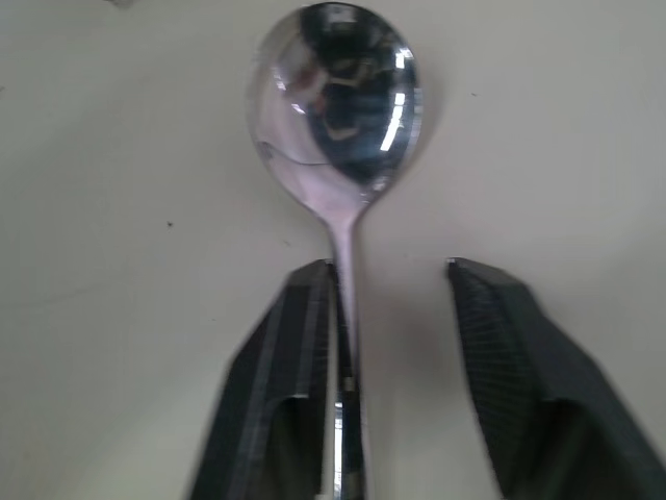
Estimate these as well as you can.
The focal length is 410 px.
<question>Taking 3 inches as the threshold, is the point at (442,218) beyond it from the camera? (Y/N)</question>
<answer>Y.</answer>
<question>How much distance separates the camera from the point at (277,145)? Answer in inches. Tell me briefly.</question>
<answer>About 4.0 inches from the camera.</answer>
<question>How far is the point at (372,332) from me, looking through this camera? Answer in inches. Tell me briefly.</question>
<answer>Around 3.9 inches.</answer>
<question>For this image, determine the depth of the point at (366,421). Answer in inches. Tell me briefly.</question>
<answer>Estimated at 3.5 inches.</answer>
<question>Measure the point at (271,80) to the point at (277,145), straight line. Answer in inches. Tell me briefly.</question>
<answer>approx 0.7 inches</answer>
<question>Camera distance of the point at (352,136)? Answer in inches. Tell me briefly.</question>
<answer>Somewhere near 3.9 inches.</answer>
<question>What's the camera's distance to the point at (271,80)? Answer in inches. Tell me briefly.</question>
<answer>4.1 inches, roughly.</answer>
